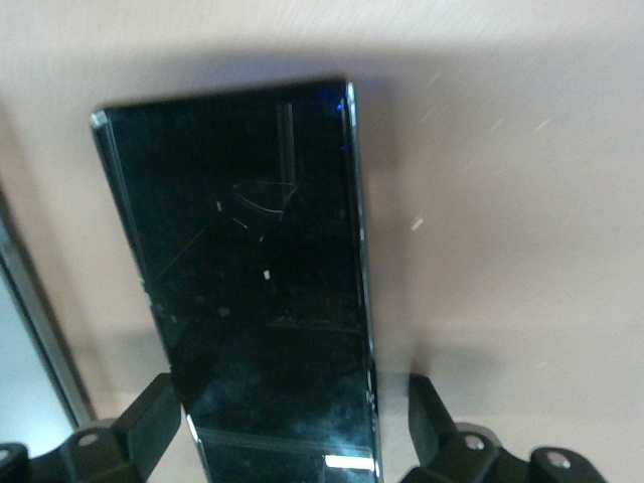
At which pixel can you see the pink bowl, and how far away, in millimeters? not visible
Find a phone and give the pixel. column 263, row 263
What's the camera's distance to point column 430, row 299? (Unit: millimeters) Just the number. 132
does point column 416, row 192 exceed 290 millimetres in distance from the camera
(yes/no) no
